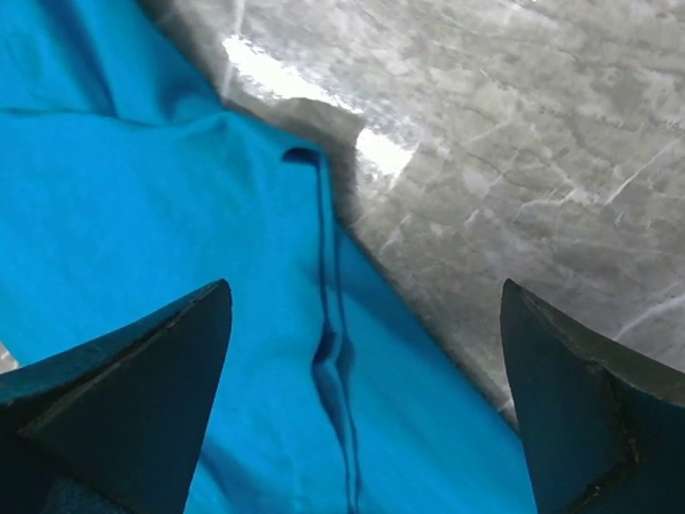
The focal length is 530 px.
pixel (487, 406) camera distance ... 16.1 centimetres
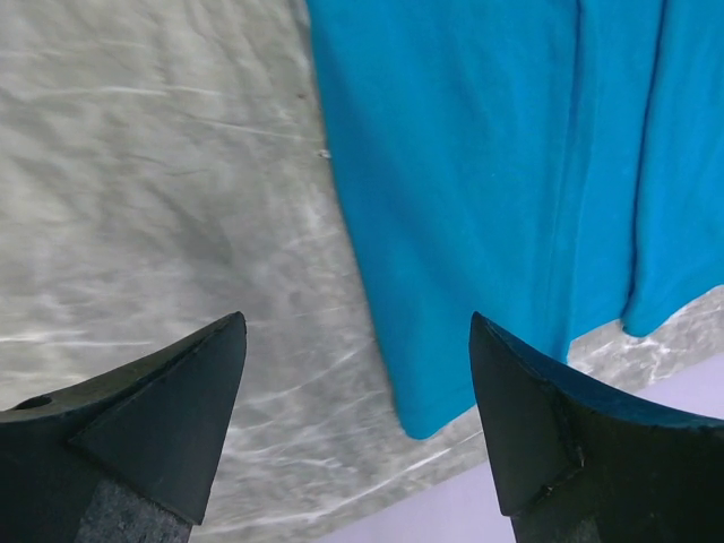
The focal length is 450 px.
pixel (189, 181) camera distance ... 14.1 centimetres
